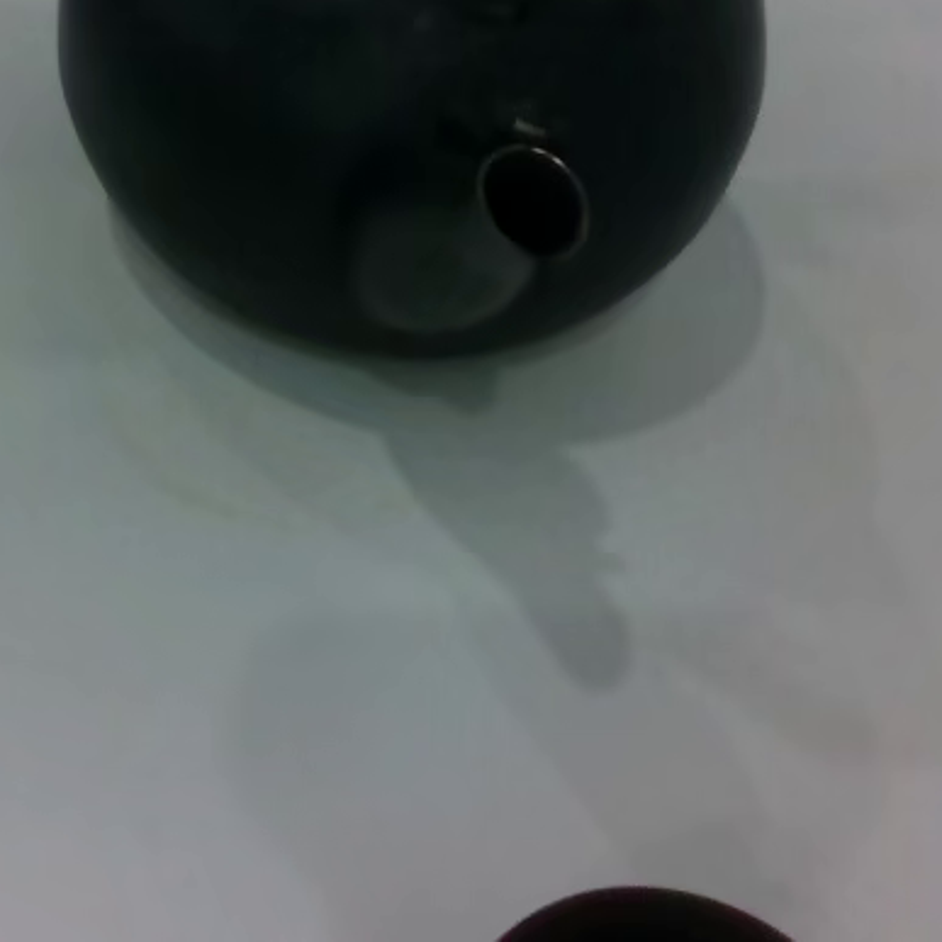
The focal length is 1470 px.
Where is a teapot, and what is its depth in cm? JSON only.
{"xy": [419, 40], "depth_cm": 22.9}
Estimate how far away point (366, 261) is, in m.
0.235
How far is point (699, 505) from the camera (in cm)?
27.5
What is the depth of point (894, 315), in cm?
32.2
